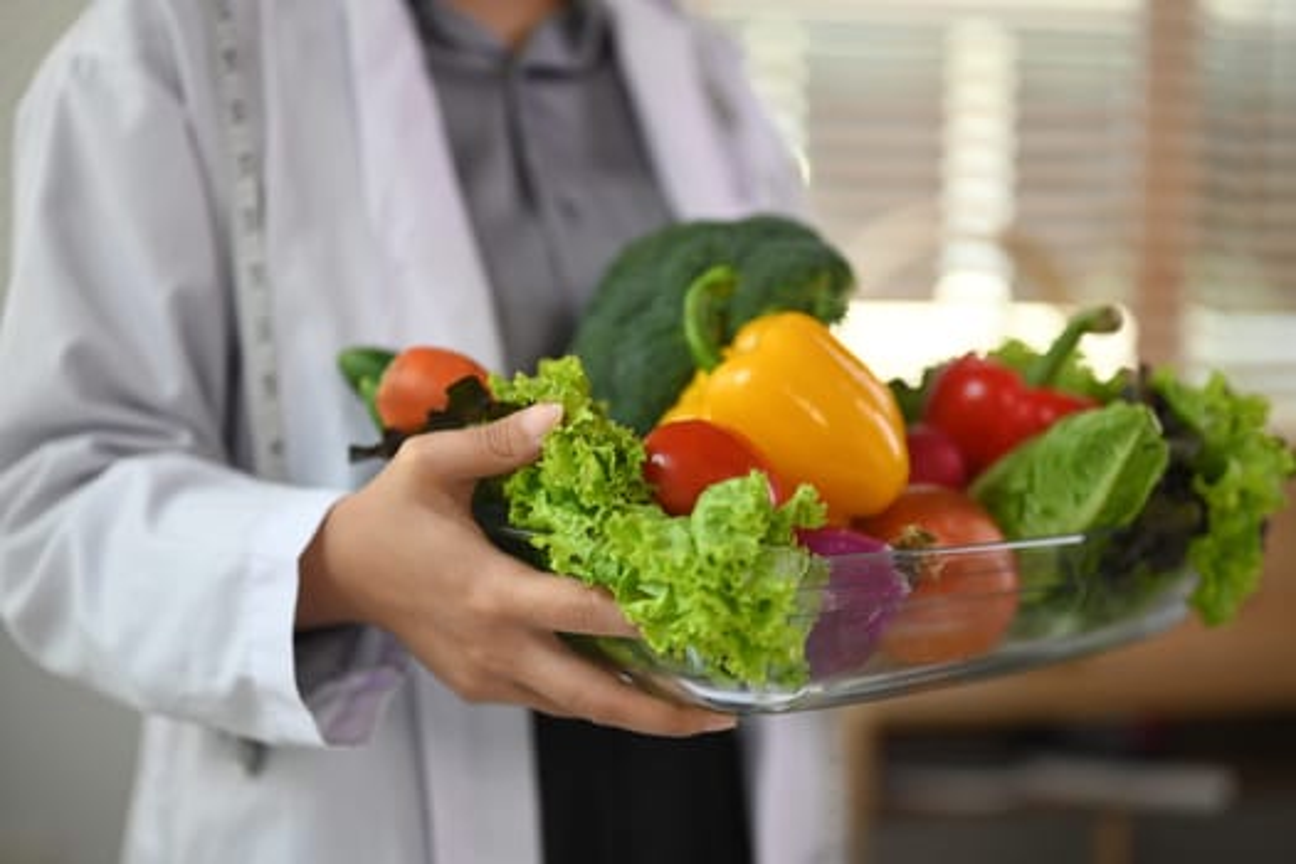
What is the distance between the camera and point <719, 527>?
around 92.9 cm
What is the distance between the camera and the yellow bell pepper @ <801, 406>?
around 110.5 cm
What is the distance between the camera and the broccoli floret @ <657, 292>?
around 123.2 cm
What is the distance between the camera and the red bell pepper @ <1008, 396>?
around 122.3 cm
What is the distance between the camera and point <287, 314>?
around 122.5 cm
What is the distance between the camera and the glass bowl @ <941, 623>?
around 105.2 cm
